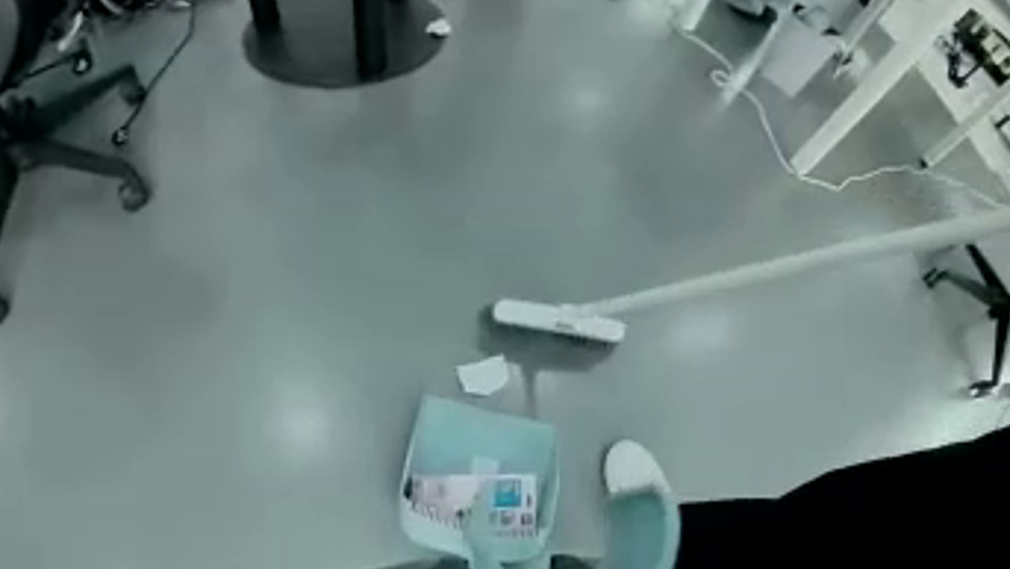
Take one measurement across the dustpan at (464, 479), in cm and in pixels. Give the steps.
Actual size ≈ 26.5 cm
Opposite edges: (401, 467), (557, 498)
Size in the image = √((557 - 401)² + (498 - 467)²) = 159 px
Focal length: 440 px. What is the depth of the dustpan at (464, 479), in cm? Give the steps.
Depth = focal length · actual size / size in the image = 440 · 26.5 / 159 = 73.3 cm
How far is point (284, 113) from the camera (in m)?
0.927
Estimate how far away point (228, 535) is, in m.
0.611
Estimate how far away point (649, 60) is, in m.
1.291
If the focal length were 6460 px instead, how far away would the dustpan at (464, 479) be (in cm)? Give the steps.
Depth = focal length · actual size / size in the image = 6460 · 26.5 / 159 = 1076.7 cm
